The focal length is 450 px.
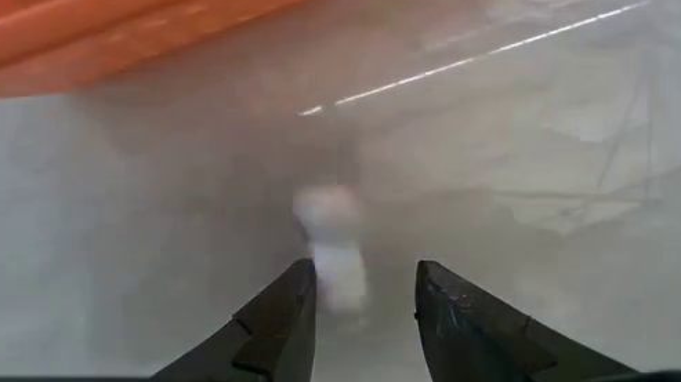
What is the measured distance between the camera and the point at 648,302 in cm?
12.4

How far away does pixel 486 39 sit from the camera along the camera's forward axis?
4.57 inches

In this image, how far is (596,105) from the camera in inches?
4.72

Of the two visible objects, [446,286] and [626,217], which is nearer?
[446,286]

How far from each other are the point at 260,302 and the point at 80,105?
0.222ft

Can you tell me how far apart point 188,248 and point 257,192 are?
0.073 ft

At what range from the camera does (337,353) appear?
116 mm

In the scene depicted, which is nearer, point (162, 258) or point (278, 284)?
point (278, 284)

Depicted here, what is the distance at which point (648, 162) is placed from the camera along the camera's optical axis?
0.401ft

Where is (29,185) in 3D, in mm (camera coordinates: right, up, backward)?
(-75, 1, -106)

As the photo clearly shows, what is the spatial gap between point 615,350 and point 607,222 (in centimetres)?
3.7

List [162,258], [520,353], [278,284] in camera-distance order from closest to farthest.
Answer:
1. [520,353]
2. [278,284]
3. [162,258]

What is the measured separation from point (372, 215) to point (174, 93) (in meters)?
0.057

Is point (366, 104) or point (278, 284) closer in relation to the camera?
point (278, 284)

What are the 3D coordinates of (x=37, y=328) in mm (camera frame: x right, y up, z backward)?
(-75, -34, -108)

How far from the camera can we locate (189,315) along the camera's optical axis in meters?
0.112

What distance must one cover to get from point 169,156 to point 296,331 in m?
0.060

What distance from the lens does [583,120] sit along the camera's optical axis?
4.72 inches

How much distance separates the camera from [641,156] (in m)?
0.122

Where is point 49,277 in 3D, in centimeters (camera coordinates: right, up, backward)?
(-7.2, -2.1, -10.8)

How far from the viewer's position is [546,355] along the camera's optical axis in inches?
2.49

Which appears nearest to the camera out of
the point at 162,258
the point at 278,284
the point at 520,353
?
the point at 520,353
